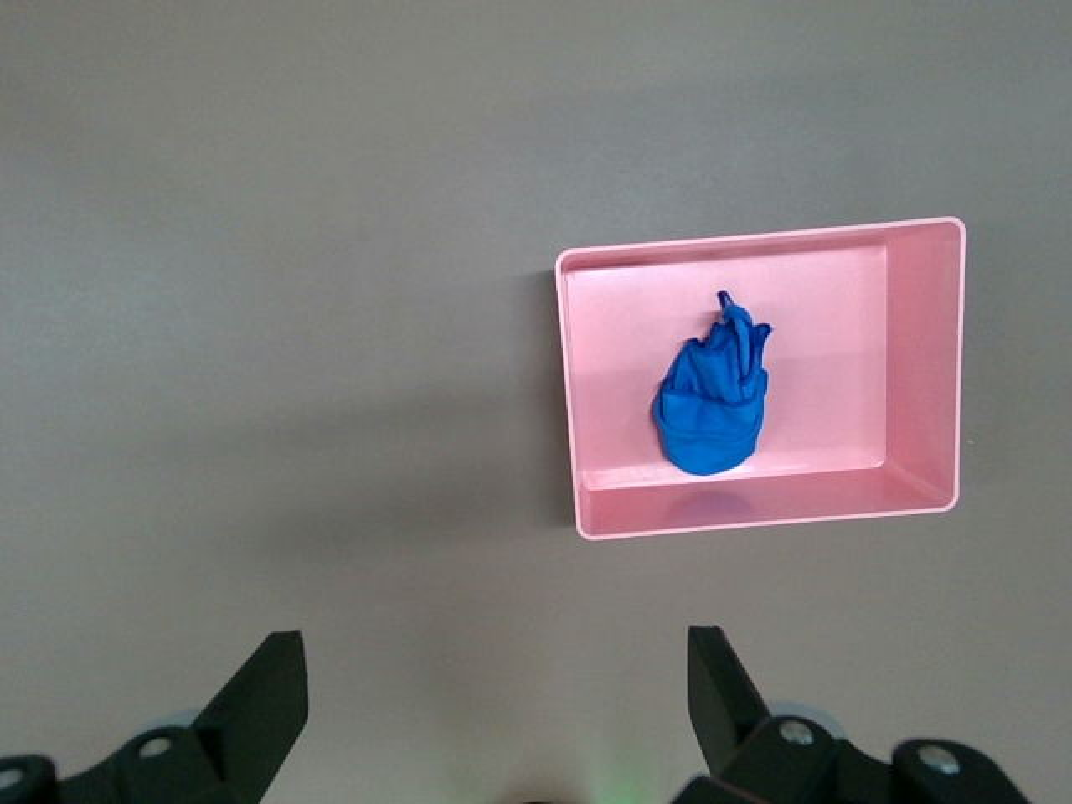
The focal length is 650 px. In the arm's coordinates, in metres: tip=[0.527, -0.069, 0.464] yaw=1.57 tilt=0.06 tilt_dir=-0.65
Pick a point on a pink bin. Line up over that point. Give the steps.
Pink bin: pixel (754, 510)
Going straight down, the gripper lands at: (540, 388)
Error right in the picture ≈ 0.187 m
Error up in the picture ≈ -0.101 m
Picture right, in the arm's axes = (cos(yaw), sin(yaw)) = (cos(1.57), sin(1.57)) = (0.001, 1.000)
Picture up, in the arm's axes = (-sin(yaw), cos(yaw)) = (-1.000, 0.001)
Move = error right · picture right + error up · picture up = 0.187 · (0.001, 1.000) + (-0.101) · (-1.000, 0.001) = (0.101, 0.187) m
Goal = tip + move = (0.527, -0.069) + (0.101, 0.187) = (0.628, 0.118) m
Distance to move = √(0.101² + 0.187²) = 0.213 m
Lined up before the move (within 0.02 m)? 0.213 ≥ 0.02, so no
